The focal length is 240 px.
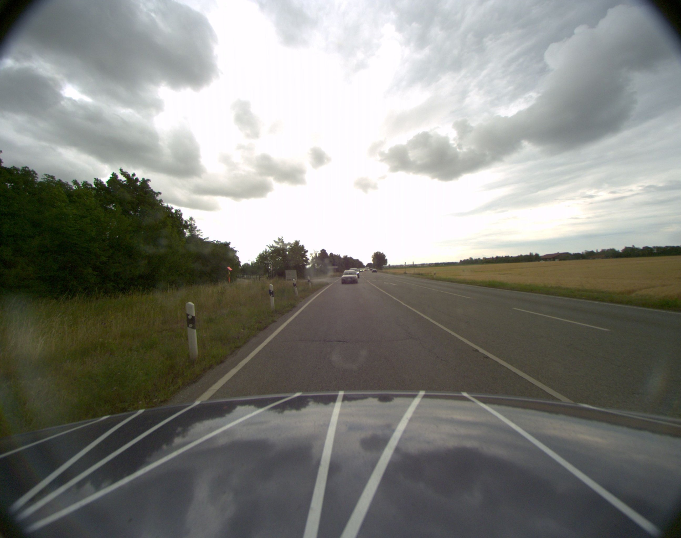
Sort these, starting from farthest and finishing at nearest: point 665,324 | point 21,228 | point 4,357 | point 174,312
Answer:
point 21,228 > point 174,312 > point 665,324 > point 4,357

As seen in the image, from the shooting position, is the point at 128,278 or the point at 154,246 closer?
the point at 128,278

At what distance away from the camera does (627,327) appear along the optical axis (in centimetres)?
611

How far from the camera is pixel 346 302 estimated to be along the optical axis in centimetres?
1160

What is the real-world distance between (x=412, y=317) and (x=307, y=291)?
10368 mm

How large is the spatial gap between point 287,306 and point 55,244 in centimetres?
1059

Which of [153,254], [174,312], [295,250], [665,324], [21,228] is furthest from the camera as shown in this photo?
[295,250]

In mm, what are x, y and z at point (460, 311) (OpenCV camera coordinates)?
(4389, 1449, 8816)

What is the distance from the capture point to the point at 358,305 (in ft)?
34.9

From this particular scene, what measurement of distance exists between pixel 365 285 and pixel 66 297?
62.6 feet

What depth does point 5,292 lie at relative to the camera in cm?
952

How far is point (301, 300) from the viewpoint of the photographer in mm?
13185

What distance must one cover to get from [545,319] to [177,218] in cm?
3207

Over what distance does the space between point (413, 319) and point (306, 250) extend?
5798 centimetres

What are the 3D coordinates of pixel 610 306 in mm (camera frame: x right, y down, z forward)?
(10231, 1307, 9100)

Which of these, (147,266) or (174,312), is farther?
(147,266)

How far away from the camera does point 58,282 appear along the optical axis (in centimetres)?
1121

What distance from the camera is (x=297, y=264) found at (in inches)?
2487

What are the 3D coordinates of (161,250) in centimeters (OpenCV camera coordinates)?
(-1236, -147, 1641)

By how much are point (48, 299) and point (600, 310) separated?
2254 centimetres

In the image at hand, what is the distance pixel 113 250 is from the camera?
1341 cm

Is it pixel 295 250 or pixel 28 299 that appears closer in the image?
pixel 28 299

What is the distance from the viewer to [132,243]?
13.9 metres
